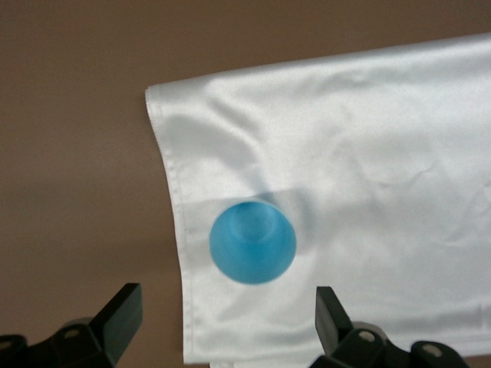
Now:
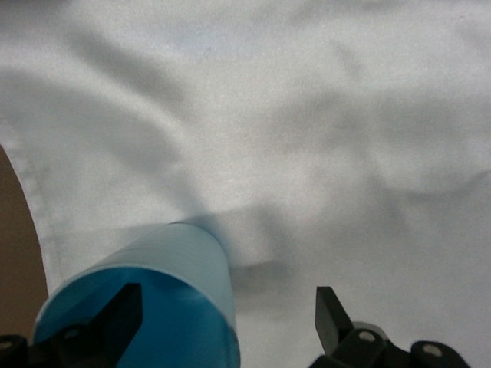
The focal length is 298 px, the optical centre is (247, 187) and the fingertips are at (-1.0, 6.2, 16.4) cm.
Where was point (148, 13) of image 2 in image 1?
[243, 88]
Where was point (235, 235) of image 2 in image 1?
[283, 204]
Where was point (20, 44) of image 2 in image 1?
[186, 104]
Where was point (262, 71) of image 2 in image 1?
[300, 116]
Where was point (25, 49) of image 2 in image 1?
[188, 106]
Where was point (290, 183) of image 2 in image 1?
[314, 176]
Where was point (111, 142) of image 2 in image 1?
[219, 152]
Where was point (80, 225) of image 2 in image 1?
[196, 197]
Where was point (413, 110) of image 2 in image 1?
[381, 137]
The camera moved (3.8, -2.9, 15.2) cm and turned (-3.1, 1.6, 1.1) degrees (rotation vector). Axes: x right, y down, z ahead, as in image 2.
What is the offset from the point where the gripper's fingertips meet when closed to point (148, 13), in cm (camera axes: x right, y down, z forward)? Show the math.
In image 1: (243, 88)
Lens distortion: small
With the camera's turn undone = (243, 88) rotated by (3.1, -1.6, -1.1) degrees = (232, 70)
Shift in x = 232 - 148 = 84 px
Pixels from centre = 232 - 247 = -15 px
Depth = (focal length · move right - pixels from centre · move ahead) / shift = (298 · 3.8 - (-15) · 15.2) / 84 = (1132.4 - (-228)) / 84 = 1360.4 / 84 = 16.2 cm
Right of the camera ≈ -5.5 cm
Down from the camera ≈ -9.6 cm
Offset = (right, down, depth) - fingertips = (-5.5, -9.6, 16.2) - (-1.0, 6.2, 16.4) = (-4.5, -15.8, -0.2) cm
Would the fingertips close on that exact spot? no
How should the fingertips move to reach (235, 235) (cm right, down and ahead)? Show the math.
In image 1: (283, 204)
Lens distortion: small
With the camera's turn undone = (283, 204) rotated by (3.1, -1.6, -1.1) degrees = (275, 187)
Shift in y = 187 - 235 = -48 px
Pixels from centre = 187 - 187 = 0 px
Depth = (focal length · move down - pixels from centre · move ahead) / shift = (298 · (-2.9) - 0 · 15.2) / (-48) = (-864.2 - 0) / (-48) = -864.2 / (-48) = 18.0 cm
Right of the camera = (x - centre x) · depth / focal length = (235 - 247) · 18.0 / 298 = -0.7 cm
Down from the camera = (y - centre y) · depth / focal length = (235 - 187) · 18.0 / 298 = 2.9 cm
Offset = (right, down, depth) - fingertips = (-0.7, 2.9, 18.0) - (-1.0, 6.2, 16.4) = (0.3, -3.3, 1.6) cm
Would the fingertips close on that exact spot? no
